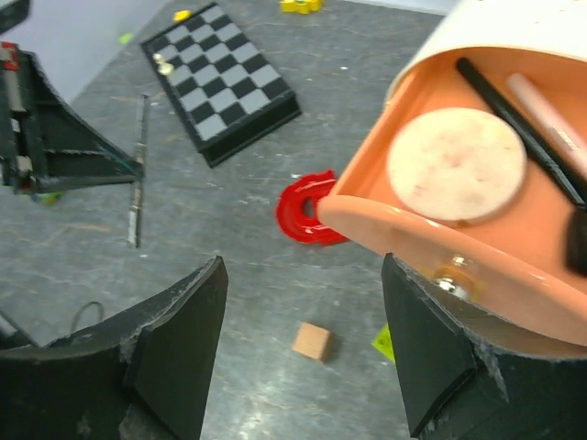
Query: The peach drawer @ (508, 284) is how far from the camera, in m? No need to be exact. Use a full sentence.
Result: The peach drawer @ (508, 284) has a depth from the camera of 0.19 meters.
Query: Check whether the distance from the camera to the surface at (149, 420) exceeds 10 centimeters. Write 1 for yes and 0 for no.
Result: 0
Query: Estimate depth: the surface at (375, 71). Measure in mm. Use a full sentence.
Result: Measured from the camera, the surface at (375, 71) is 583 millimeters away.
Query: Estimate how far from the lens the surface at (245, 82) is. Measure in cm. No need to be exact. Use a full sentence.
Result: The range from the camera to the surface at (245, 82) is 59 centimeters.
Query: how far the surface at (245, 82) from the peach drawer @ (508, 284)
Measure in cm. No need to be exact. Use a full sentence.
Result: As the crow flies, the surface at (245, 82) to the peach drawer @ (508, 284) is 50 centimeters.
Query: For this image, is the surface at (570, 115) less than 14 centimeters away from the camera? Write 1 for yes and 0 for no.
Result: 0
